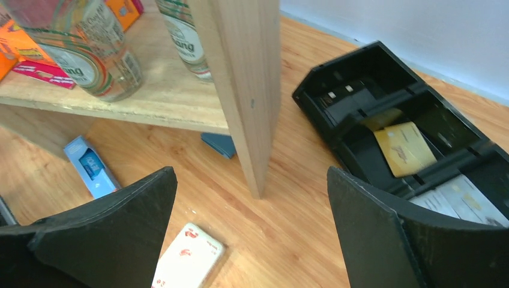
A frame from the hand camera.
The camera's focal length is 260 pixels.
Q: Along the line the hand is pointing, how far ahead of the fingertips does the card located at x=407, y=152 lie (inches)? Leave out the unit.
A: 7.1
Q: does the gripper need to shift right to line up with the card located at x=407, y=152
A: Yes
